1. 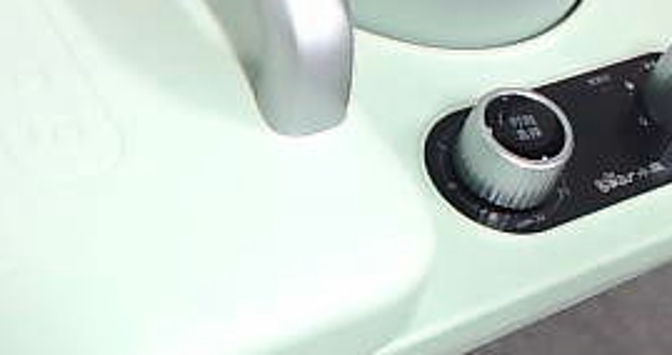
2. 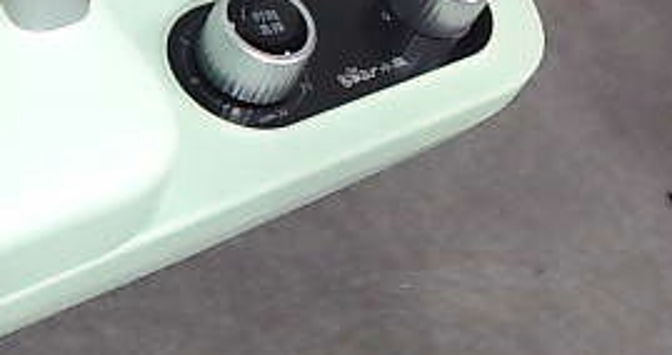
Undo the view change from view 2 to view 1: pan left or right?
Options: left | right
right

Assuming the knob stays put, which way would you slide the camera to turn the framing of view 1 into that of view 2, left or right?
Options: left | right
right

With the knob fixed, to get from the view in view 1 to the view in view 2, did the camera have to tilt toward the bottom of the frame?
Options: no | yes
yes

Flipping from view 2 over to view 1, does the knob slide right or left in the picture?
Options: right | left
right

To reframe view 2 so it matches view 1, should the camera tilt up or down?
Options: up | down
up

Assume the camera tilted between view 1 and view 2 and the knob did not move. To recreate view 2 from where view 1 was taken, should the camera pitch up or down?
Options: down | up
down

